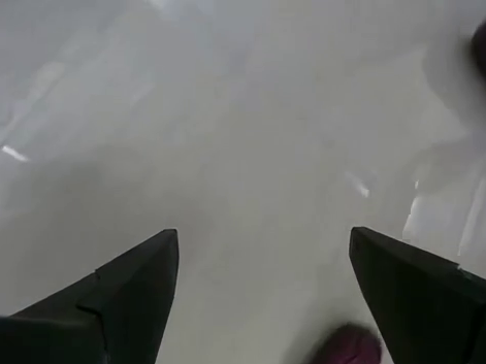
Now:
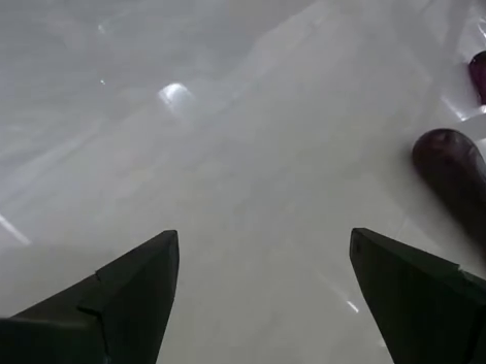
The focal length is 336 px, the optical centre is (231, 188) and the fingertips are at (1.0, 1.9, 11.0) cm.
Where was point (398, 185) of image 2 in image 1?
[454, 86]
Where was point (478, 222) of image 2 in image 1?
out of view
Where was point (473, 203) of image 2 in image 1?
out of view
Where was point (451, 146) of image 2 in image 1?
out of view
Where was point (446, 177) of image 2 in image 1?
out of view
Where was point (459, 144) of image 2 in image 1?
out of view
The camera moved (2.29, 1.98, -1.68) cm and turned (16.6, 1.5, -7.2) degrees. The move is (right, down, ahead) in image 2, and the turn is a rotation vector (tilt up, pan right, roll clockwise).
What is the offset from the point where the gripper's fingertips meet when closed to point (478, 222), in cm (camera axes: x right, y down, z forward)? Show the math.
Match in image 1: out of view, so can't triangulate
Estimated depth ≈ 27.0 cm
Right of the camera ≈ 20.1 cm
Down from the camera ≈ 2.7 cm
Offset = (right, down, depth) − fingertips = (20.1, 2.7, 27.0) − (1.0, 1.9, 11.0) = (19.1, 0.8, 16.0) cm
Would closing now pinch that exact spot? no
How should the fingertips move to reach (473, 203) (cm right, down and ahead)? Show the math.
Match in image 1: out of view, so can't triangulate
Estimated depth ≈ 26.2 cm
Right of the camera ≈ 19.1 cm
Down from the camera ≈ 1.2 cm
Offset = (right, down, depth) − fingertips = (19.1, 1.2, 26.2) − (1.0, 1.9, 11.0) = (18.1, -0.7, 15.2) cm
Would closing now pinch that exact spot? no
